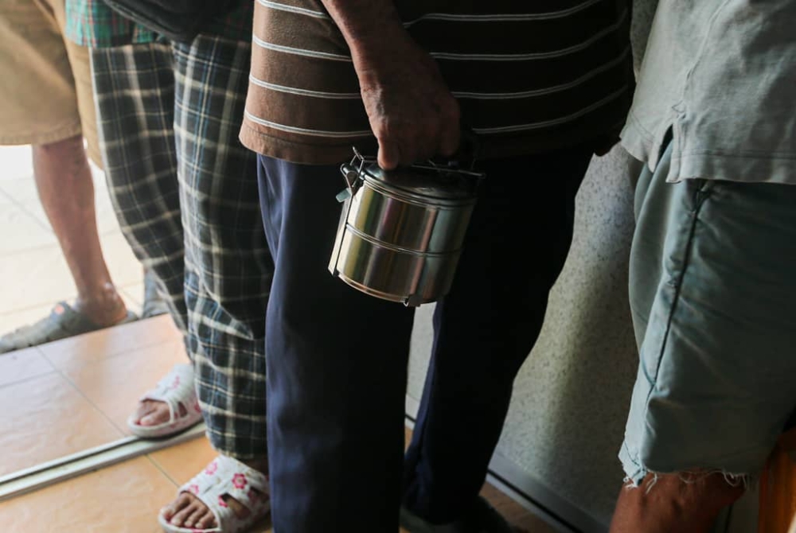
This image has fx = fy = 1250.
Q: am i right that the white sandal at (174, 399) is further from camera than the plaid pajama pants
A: yes
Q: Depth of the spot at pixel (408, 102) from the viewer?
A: 1.6 m
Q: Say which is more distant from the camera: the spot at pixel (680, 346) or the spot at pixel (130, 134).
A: the spot at pixel (130, 134)
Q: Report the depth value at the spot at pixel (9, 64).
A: 2.3 m
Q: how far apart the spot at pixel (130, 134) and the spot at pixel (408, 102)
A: 0.7 m
